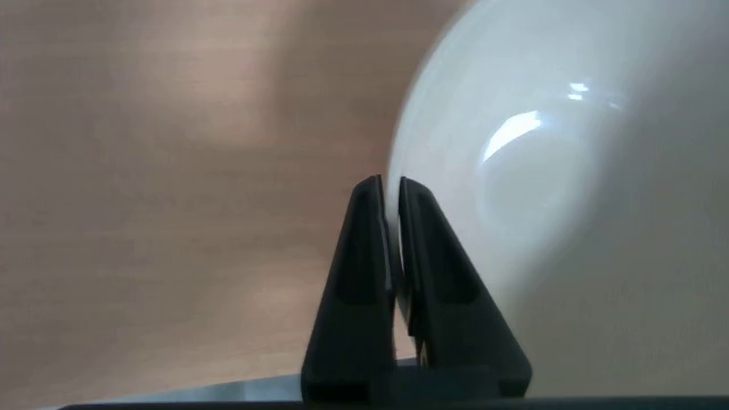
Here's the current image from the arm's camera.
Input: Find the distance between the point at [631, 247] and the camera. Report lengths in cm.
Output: 15.9 centimeters
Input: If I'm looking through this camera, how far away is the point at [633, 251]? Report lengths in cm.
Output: 15.8 centimeters
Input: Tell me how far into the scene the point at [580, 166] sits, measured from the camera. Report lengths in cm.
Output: 16.1 centimeters
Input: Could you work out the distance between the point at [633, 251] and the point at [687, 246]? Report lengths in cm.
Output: 1.8 centimeters
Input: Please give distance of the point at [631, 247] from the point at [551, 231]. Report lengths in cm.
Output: 3.2 centimeters
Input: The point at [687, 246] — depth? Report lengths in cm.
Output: 14.6 centimeters
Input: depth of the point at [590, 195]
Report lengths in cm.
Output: 16.5 centimeters
